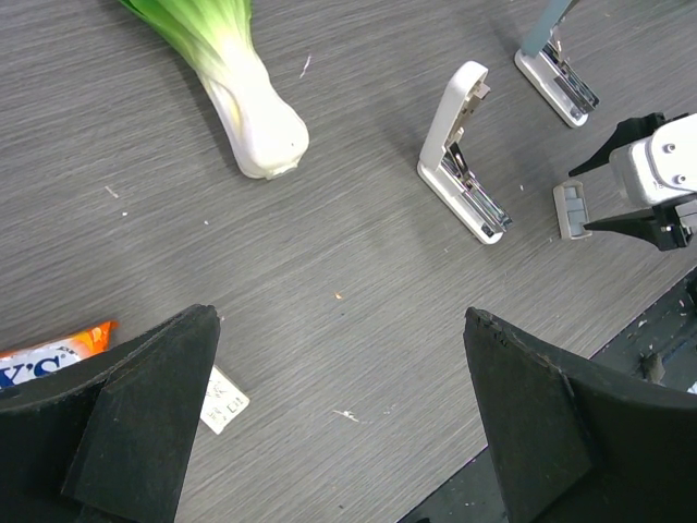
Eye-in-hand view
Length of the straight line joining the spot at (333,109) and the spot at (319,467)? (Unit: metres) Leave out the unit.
0.295
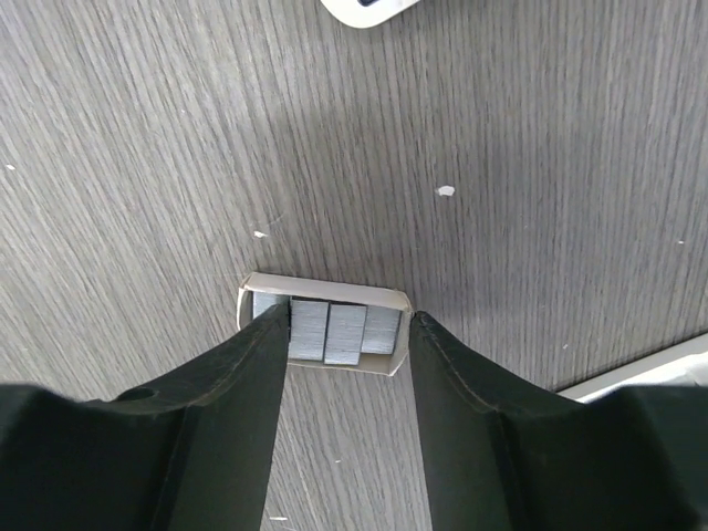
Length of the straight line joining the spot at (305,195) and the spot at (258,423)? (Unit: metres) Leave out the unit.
0.070
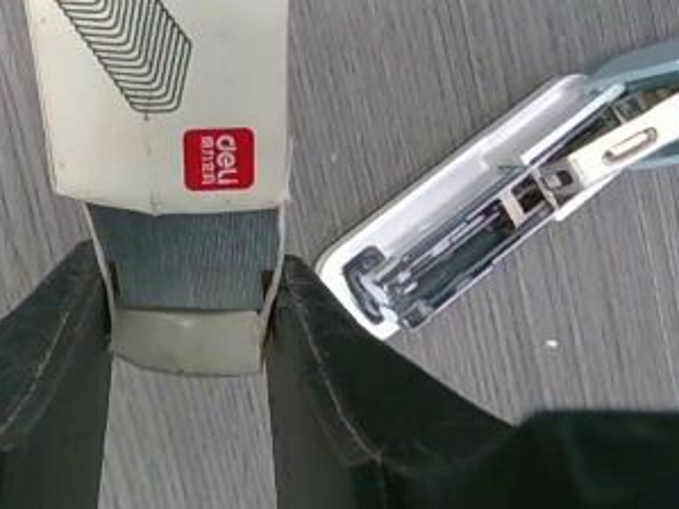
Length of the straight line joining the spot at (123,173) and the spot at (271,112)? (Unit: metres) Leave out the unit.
0.020
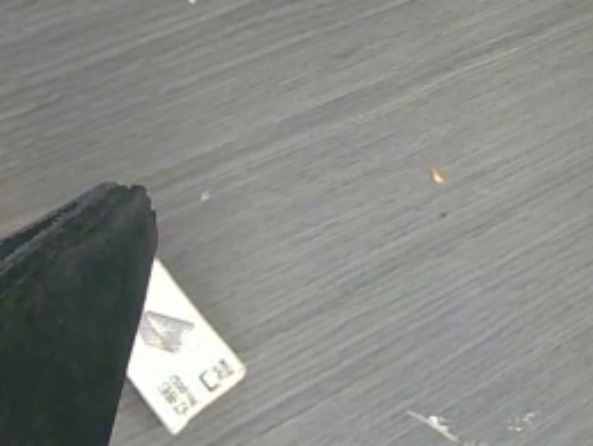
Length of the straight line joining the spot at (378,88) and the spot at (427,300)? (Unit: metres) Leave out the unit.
0.086
